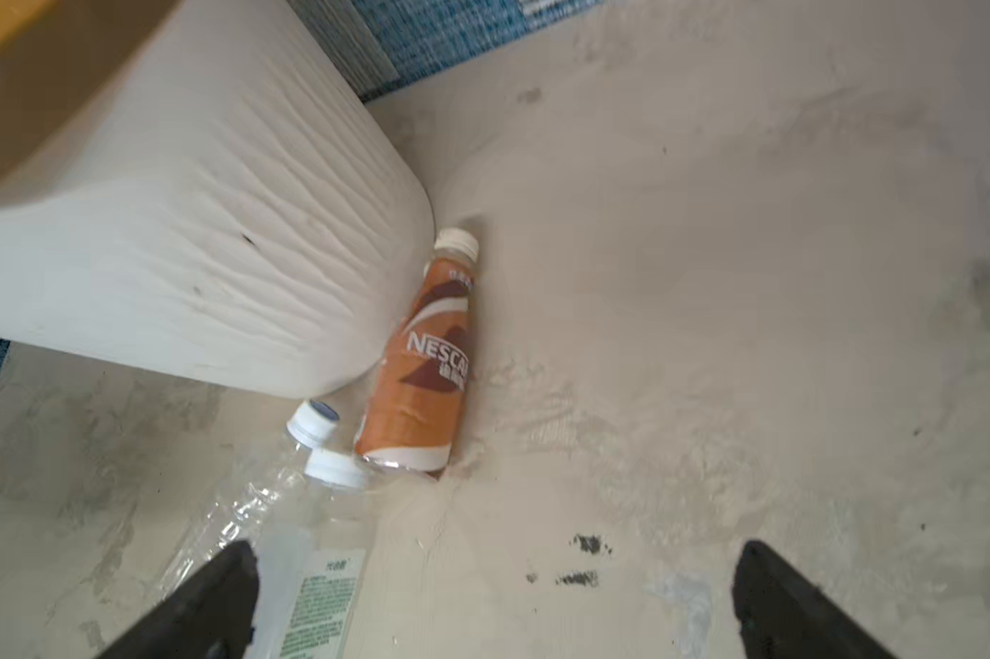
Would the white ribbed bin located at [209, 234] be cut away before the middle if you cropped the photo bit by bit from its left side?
Yes.
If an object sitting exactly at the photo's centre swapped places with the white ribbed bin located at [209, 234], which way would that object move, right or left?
Left.
